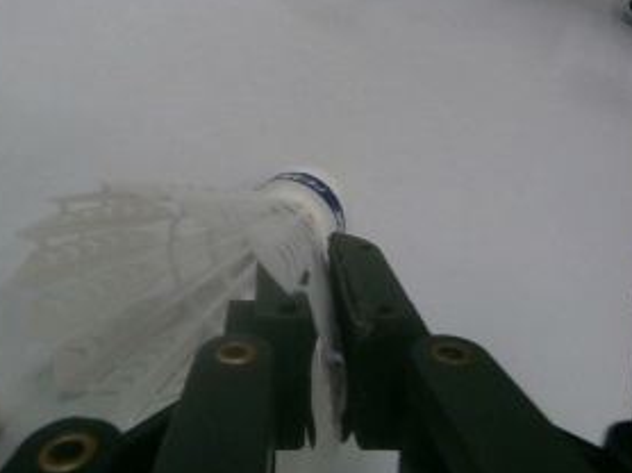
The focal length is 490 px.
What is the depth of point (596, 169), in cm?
21.7
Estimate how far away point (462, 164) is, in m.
0.19
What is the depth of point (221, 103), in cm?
17.6
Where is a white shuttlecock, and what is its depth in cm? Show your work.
Position in the image: (137, 269)
Opposite edges: (35, 331), (323, 240)
Size in the image = √((323 − 35)² + (331 − 240)²) = 302 px
True size ≈ 6.9 cm
Depth = focal length × true size / size in the image = 490 × 6.9 / 302 = 11.2 cm
